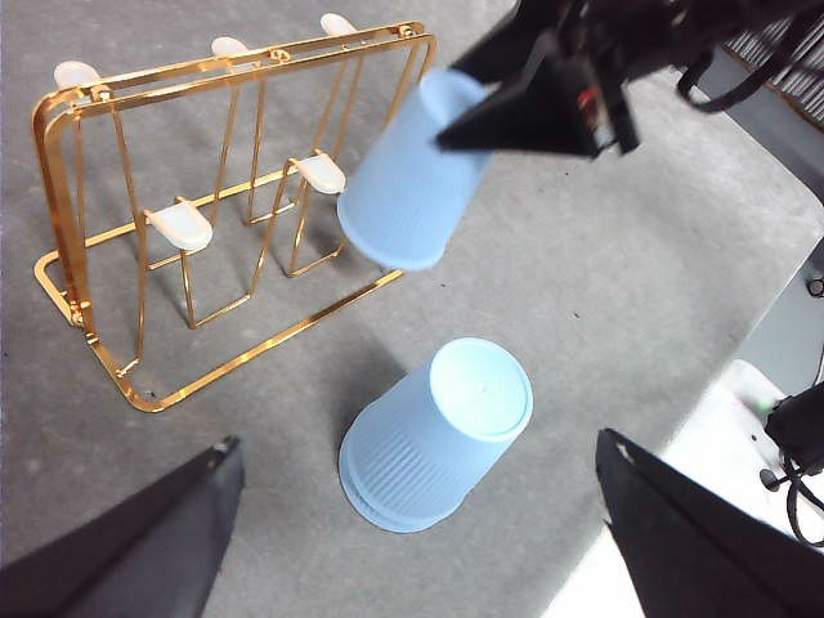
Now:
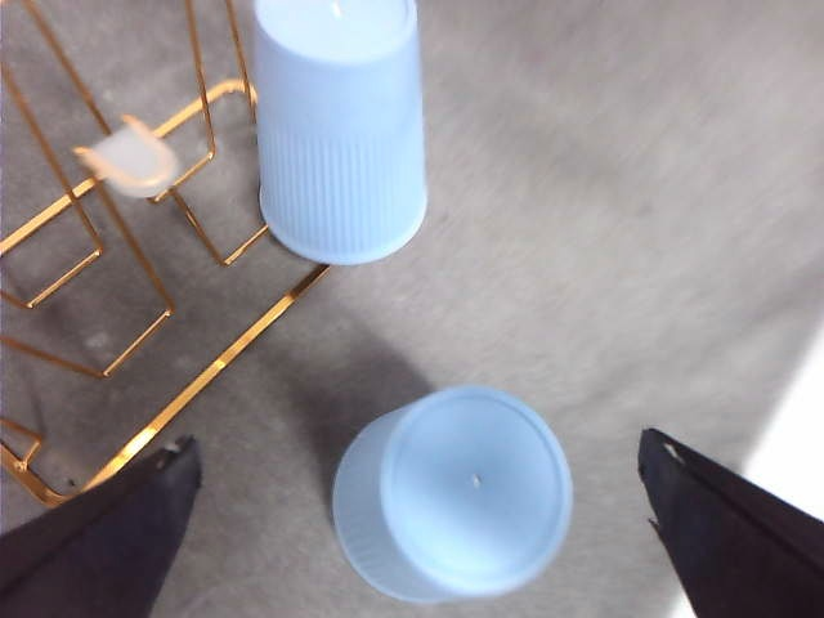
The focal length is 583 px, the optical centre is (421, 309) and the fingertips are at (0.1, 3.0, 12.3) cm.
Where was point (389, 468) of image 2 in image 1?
[434, 371]
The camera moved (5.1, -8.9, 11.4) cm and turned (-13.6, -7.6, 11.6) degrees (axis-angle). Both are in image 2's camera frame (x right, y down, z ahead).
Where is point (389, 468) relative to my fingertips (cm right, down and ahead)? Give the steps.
In image 1: (434, 371)
Lens distortion: small
With the camera's turn undone = (434, 371) rotated by (13.6, 7.6, -11.6) degrees = (510, 221)
Parallax in y = 221 − 468 = -247 px
Pixels from centre = 221 − 309 = -88 px
Depth = (focal length × move down − pixels from centre × move ahead) / parallax = (583 × (-8.9) − (-88) × 11.4) / (-247) = (-5188.7 − (-1003.2)) / (-247) = -4185.5 / (-247) = 16.9 cm
Right of the camera = (x − centre x) × depth / focal length = (389 − 421) × 16.9 / 583 = -0.9 cm
Down from the camera = (y − centre y) × depth / focal length = (468 − 309) × 16.9 / 583 = 4.6 cm
Offset = (right, down, depth) − fingertips = (-0.9, 4.6, 16.9) − (0.1, 3.0, 12.3) = (-1.0, 1.6, 4.6) cm
Between the fingers? no
